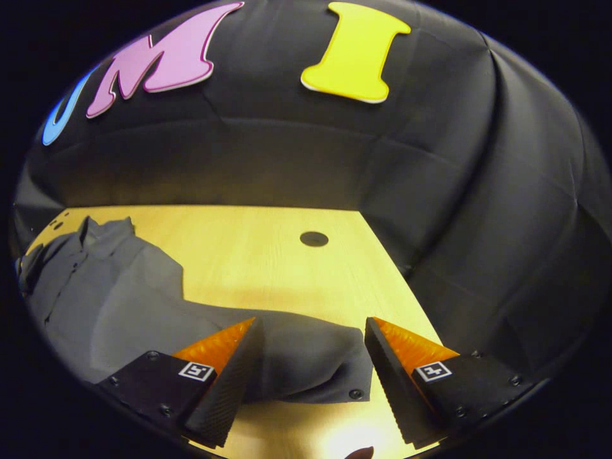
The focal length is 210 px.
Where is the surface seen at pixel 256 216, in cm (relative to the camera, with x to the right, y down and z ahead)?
(-11.0, -3.3, 44.3)

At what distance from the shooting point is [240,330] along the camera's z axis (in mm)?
121

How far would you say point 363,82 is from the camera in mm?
268

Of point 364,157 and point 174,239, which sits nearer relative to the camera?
point 174,239

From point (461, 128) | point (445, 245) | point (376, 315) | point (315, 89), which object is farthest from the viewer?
point (445, 245)

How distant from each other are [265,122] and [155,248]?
32.3cm

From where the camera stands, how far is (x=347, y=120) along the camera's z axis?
13.18 inches

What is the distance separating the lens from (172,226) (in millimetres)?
376

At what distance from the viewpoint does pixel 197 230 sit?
14.78 inches

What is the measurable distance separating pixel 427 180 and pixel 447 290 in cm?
31.7

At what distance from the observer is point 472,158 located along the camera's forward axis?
14.23 inches

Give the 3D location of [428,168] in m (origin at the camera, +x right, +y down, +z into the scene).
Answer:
(0.288, -0.167, 0.402)

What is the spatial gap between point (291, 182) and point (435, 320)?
54.5 centimetres

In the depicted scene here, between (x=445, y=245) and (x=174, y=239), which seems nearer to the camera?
(x=174, y=239)

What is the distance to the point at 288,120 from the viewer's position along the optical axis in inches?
12.91

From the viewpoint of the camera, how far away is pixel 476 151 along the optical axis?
0.35m

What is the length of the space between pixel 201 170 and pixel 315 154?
24.7 centimetres

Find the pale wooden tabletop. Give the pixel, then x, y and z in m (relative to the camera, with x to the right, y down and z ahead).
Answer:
(262, 255), at (-0.071, 0.049, 0.327)
